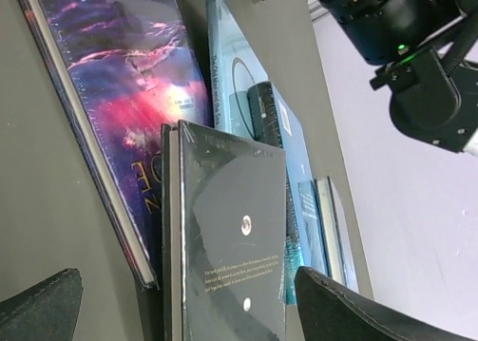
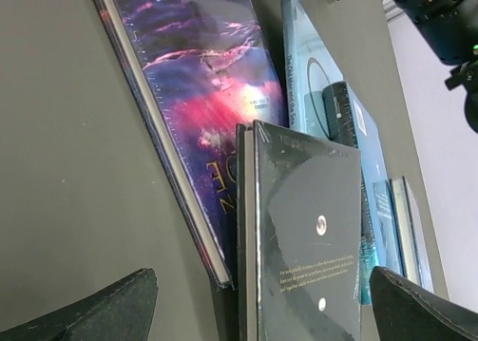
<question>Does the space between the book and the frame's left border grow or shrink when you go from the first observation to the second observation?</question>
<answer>grow</answer>
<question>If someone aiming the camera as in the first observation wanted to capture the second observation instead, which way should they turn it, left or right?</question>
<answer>left</answer>
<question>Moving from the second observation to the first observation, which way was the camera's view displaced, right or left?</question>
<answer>right</answer>
